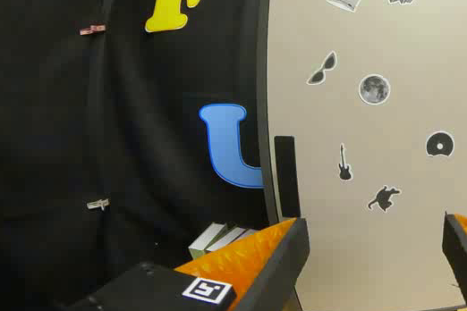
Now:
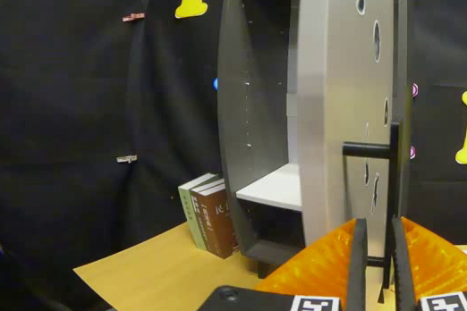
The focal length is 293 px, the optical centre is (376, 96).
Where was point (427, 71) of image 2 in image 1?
hidden
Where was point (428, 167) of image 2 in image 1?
hidden
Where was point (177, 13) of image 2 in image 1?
[148, 26]
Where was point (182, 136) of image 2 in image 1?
[163, 176]
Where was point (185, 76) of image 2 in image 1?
[163, 100]
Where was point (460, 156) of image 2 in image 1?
out of view
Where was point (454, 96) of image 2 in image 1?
out of view
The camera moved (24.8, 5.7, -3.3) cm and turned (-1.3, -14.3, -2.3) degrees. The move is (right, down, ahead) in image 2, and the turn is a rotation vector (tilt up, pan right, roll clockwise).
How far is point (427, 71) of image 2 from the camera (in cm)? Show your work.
Match in image 1: hidden, so can't triangulate
Depth ≈ 98.1 cm
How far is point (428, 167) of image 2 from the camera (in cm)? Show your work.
Match in image 1: hidden, so can't triangulate
Depth ≈ 100.6 cm
